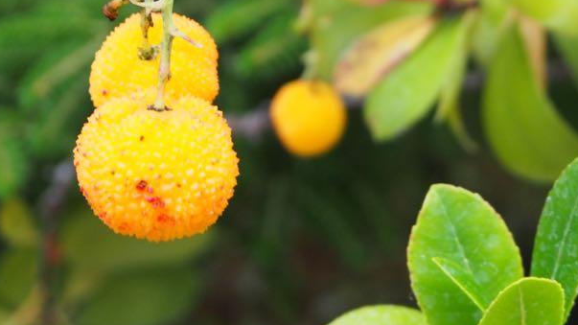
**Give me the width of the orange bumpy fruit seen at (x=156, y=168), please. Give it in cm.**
2 cm

